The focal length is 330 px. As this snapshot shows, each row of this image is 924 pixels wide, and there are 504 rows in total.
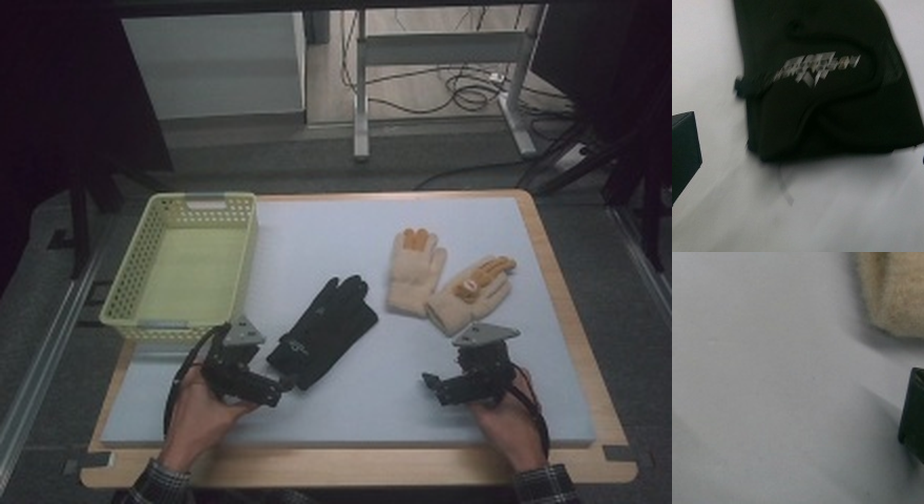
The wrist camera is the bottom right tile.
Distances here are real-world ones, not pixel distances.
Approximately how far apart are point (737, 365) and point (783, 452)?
3.2 cm

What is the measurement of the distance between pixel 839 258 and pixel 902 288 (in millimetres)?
38

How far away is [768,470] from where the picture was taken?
0.098 m

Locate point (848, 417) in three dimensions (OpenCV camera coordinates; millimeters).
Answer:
(15, 13, 111)

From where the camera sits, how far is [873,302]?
0.401 ft

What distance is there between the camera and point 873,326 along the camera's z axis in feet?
0.420

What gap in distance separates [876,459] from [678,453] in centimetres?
6.0

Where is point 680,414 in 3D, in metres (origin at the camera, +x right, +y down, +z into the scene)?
(-0.037, 0.012, 0.099)

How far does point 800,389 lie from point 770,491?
34 millimetres

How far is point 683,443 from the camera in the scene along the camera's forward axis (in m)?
0.096

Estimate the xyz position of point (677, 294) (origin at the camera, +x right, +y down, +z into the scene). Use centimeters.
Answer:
(-4.6, -3.2, 11.7)

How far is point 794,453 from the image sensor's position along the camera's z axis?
0.335ft

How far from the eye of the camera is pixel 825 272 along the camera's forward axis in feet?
0.444

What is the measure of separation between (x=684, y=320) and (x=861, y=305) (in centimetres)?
6.7

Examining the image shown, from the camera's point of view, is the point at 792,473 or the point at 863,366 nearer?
the point at 792,473

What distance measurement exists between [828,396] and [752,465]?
34 millimetres

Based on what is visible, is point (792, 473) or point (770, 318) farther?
point (770, 318)

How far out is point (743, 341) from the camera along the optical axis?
0.114 meters

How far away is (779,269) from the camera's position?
0.131 meters

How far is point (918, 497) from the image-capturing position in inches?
4.16
